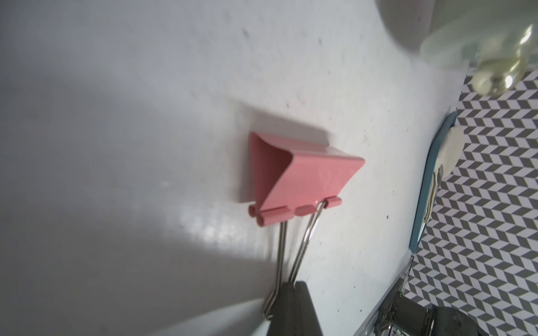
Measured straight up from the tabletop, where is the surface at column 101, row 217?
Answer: ~0.000m
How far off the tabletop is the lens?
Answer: ~0.050m
